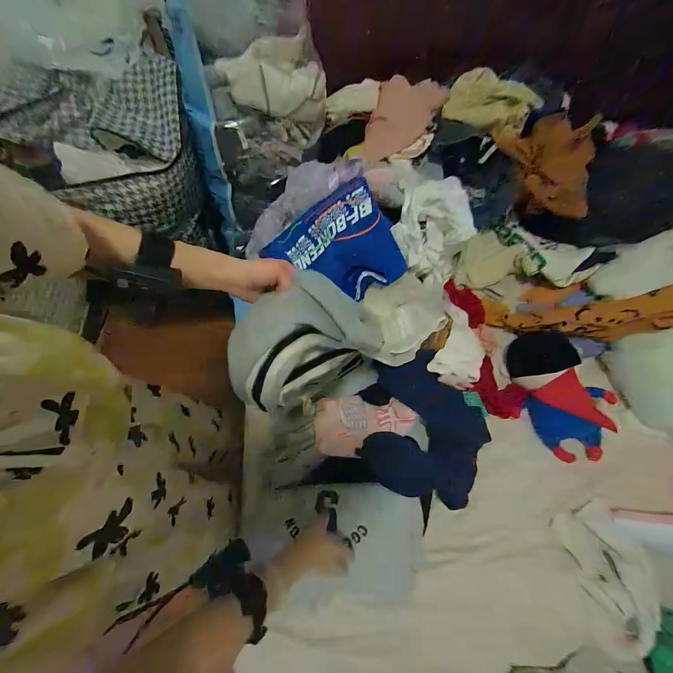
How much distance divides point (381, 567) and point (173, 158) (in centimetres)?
105.8

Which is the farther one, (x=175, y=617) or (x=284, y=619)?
(x=284, y=619)

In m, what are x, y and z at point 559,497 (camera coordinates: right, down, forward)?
(0.512, 0.371, 0.703)

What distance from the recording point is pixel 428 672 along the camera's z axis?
0.61 meters

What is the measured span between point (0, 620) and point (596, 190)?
1246 mm

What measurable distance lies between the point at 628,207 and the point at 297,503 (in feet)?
3.69

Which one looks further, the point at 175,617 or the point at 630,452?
the point at 630,452

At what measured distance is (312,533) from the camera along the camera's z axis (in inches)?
23.94

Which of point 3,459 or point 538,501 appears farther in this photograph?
point 538,501

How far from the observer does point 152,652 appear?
0.32 meters

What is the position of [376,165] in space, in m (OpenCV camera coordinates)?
(0.102, -0.440, 0.788)

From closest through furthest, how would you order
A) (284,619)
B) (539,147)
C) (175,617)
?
(175,617) → (284,619) → (539,147)

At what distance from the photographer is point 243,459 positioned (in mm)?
703

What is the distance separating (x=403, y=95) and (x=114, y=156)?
74.8 centimetres

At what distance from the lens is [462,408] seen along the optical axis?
0.72 metres

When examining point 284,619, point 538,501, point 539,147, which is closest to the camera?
point 284,619

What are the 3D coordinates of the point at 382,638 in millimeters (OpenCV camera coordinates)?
(95, 626, 633)

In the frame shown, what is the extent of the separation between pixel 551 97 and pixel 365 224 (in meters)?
0.58

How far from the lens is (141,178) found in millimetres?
683

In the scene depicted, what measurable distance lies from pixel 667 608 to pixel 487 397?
0.49 metres

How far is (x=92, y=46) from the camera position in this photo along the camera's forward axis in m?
0.79

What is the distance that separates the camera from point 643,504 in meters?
0.68

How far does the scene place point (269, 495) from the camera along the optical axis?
2.169ft
